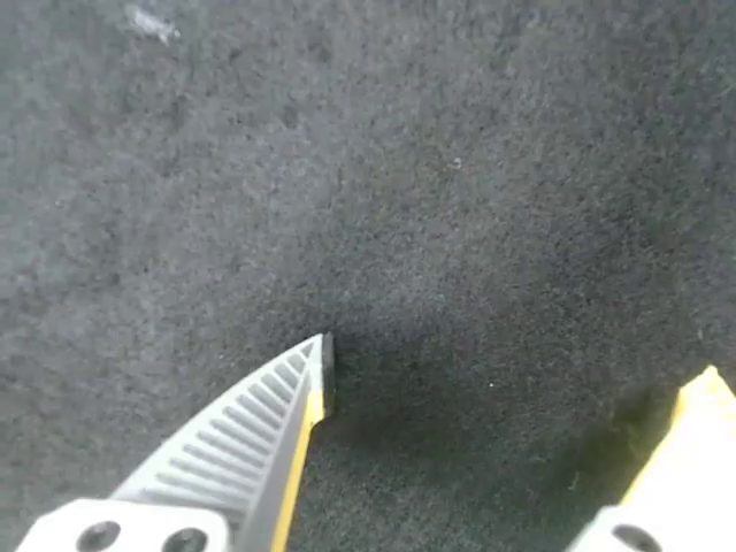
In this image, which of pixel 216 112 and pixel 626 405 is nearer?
pixel 216 112

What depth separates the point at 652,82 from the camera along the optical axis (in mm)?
110

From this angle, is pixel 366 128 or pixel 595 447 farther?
pixel 595 447

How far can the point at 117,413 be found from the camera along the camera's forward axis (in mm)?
119

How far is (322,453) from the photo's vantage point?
0.125 metres

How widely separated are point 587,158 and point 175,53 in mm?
87

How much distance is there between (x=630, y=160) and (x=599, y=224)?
0.59 inches

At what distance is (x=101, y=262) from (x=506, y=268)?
0.288 feet

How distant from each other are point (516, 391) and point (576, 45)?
3.02 inches

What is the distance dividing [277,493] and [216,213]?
0.057 metres

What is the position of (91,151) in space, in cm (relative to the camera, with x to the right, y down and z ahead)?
(-5.4, -2.4, 10.7)

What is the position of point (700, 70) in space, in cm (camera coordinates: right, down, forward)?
(7.2, -4.2, 11.0)

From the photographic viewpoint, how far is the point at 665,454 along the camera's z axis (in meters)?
0.088

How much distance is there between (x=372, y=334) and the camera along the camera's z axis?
119mm

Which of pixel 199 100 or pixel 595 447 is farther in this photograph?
pixel 595 447

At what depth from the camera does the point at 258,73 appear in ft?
0.345

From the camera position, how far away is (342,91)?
0.349 ft

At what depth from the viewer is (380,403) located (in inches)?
4.83

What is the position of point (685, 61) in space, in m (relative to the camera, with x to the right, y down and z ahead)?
(0.069, -0.044, 0.109)

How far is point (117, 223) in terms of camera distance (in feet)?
0.361

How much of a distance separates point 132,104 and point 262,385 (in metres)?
0.062
